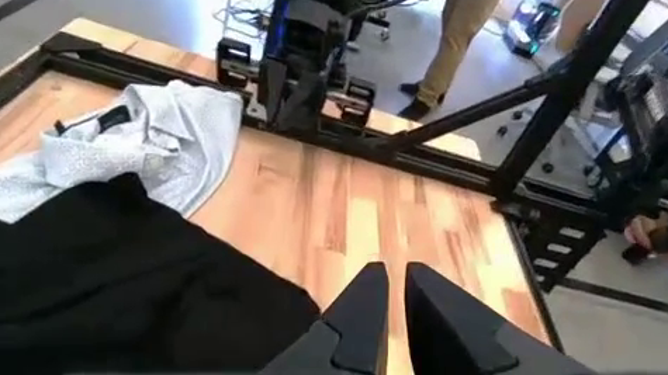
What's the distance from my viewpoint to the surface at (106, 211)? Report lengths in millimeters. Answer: About 467 mm from the camera.
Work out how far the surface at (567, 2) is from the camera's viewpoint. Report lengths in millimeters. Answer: Roughly 3969 mm.
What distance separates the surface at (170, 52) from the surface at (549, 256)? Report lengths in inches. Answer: My estimate is 31 in.
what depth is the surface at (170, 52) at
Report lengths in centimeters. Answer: Around 81 cm.
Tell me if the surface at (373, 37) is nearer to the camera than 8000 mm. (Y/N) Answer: Y
